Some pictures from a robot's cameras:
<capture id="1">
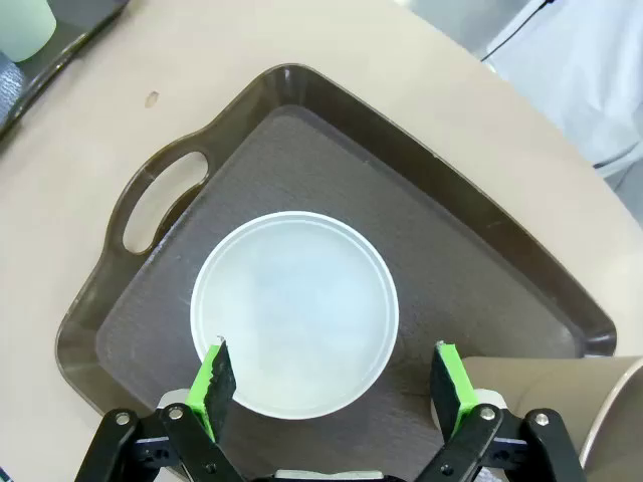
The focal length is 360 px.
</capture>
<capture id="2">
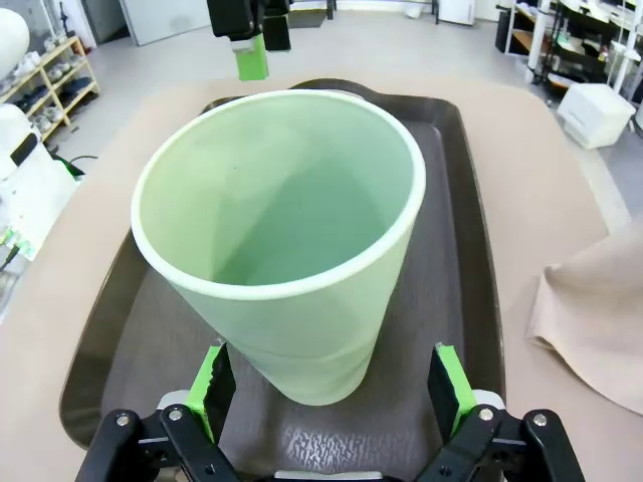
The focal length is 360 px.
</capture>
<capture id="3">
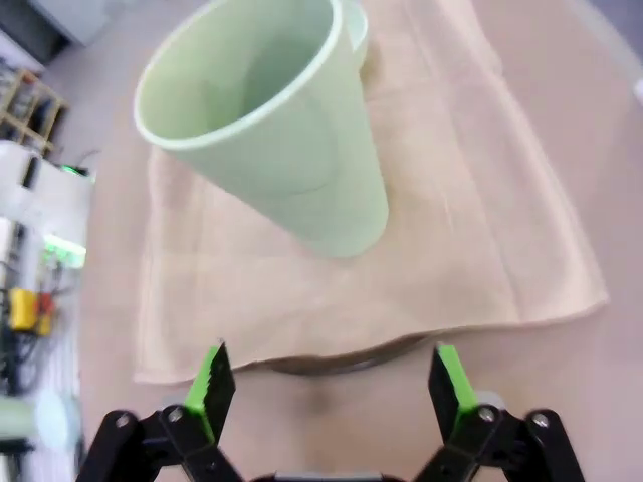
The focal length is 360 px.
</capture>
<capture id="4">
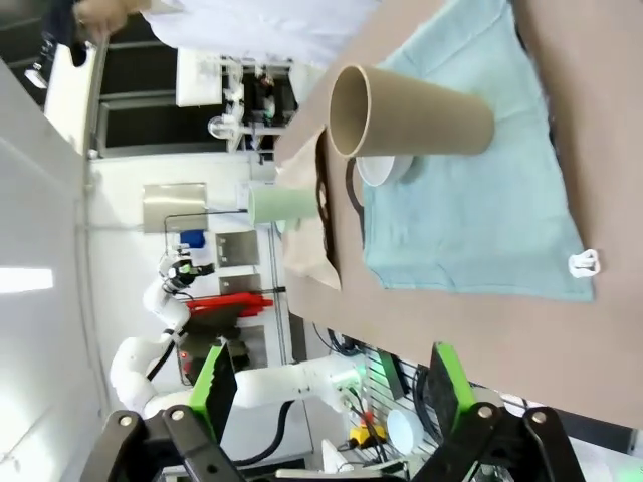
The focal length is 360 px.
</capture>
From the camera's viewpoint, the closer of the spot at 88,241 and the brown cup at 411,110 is the brown cup at 411,110.
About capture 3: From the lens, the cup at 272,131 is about 10.8 centimeters away.
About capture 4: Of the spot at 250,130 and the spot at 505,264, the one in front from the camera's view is the spot at 505,264.
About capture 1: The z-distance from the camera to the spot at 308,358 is 20.6 centimeters.
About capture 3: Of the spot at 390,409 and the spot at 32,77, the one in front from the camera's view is the spot at 390,409.
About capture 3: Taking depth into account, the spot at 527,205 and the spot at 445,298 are 8.1 centimeters apart.
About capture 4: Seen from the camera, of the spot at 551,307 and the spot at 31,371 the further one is the spot at 31,371.
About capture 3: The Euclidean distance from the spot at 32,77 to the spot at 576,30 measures 352.3 centimeters.
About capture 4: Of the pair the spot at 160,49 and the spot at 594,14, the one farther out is the spot at 160,49.
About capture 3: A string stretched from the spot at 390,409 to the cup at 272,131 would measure 18.1 centimeters.
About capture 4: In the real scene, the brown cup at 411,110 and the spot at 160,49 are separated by 509.3 centimeters, point to point.
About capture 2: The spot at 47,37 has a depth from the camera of 198.3 centimeters.
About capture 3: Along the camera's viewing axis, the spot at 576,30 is 24.8 centimeters out.
